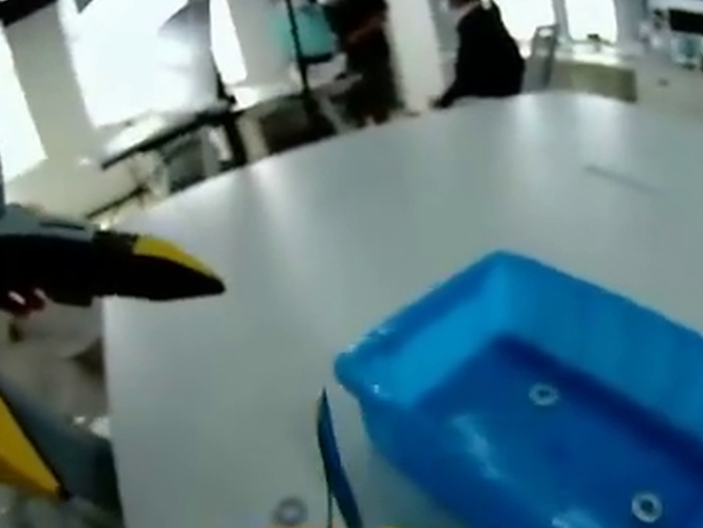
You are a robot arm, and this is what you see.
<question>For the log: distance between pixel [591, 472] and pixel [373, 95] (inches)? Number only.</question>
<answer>98.9</answer>
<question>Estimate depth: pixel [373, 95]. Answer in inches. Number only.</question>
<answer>94.9</answer>
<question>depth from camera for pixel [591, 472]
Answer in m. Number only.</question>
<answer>0.151</answer>
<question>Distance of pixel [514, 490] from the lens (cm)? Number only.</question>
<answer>11.0</answer>
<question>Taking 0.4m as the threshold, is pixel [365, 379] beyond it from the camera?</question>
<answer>no</answer>
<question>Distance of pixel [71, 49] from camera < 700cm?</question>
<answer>yes</answer>
